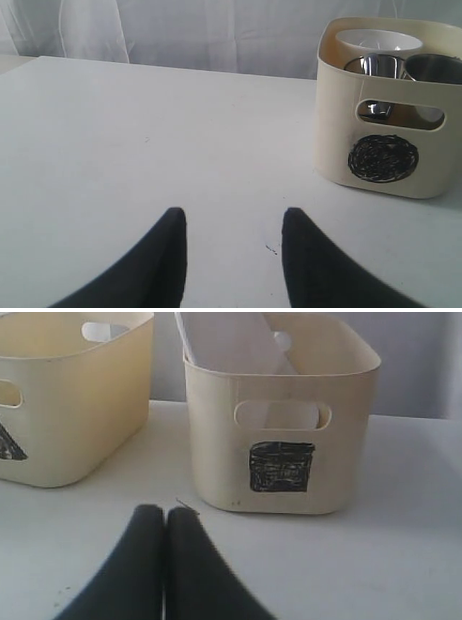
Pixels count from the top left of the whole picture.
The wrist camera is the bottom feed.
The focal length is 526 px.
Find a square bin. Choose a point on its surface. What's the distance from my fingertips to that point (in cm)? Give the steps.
Where the fingertips would meet: at (162, 539), depth ≈ 12.0 cm
Square bin: at (213, 453), depth ≈ 45.9 cm
Forward = object depth − fingertip depth = 45.9 − 12.0 = 33.9 cm
Right of the fingertips ≈ 4.3 cm
Down from the fingertips ≈ 1.5 cm
Straight-line distance = √(forward² + right² + down²) = √(33.9² + 4.3² + 1.5²) = 34.2 cm
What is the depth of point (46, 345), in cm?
71.2
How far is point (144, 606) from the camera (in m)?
0.077
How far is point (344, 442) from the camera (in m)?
0.444
